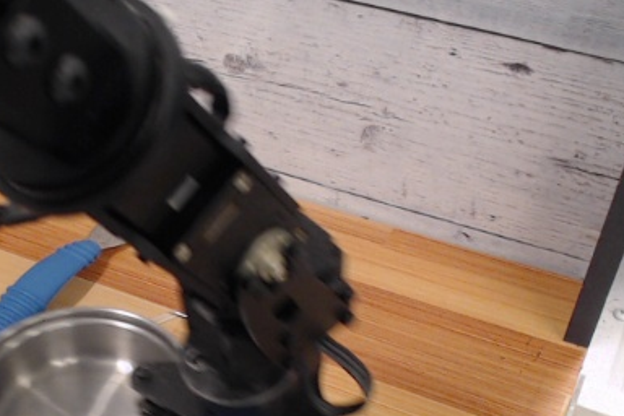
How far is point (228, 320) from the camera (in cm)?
29.2
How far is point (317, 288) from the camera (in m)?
0.28
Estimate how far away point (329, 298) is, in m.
0.29
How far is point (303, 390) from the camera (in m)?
0.36
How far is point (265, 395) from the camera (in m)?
0.32
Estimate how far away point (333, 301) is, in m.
0.30
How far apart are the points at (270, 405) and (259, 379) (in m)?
0.02
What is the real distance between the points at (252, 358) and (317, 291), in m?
0.03
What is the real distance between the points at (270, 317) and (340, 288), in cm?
3.6
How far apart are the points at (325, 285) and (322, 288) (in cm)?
1.7
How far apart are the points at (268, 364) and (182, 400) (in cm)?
6.6
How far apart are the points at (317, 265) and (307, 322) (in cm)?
1.9
